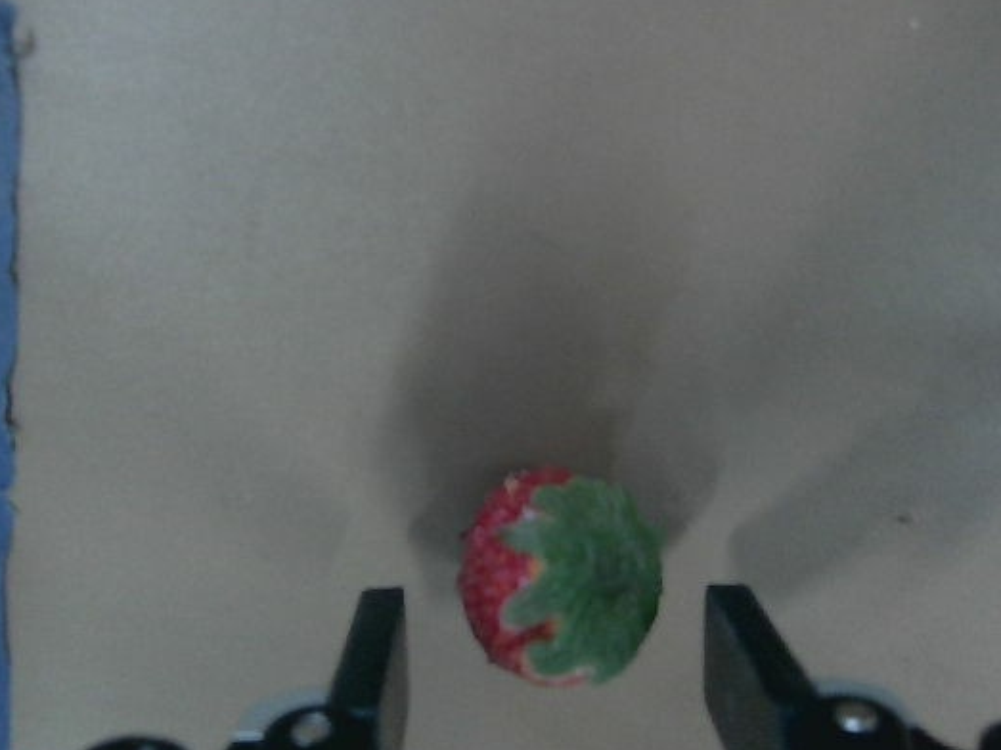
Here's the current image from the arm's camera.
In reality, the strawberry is 3.0cm wide.
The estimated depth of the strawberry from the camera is 12.5cm.
